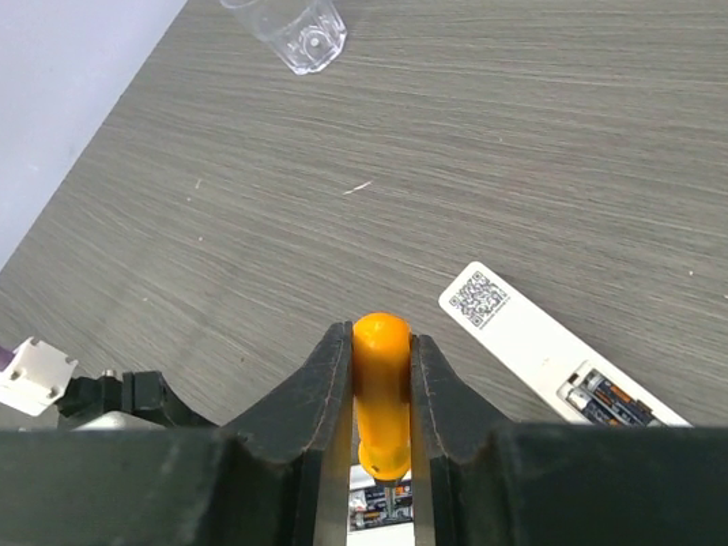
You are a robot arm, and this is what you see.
What is the depth value of the spot at (251, 78) (millimeters)? Answer in JSON. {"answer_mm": 546}
Of the spot at (308, 41) and the spot at (362, 409), which has the smaller depth? Answer in JSON. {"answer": "spot at (362, 409)"}
What is the direct line distance between the spot at (61, 44) and the spot at (343, 200) (millimeters)? Answer in JSON. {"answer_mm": 483}
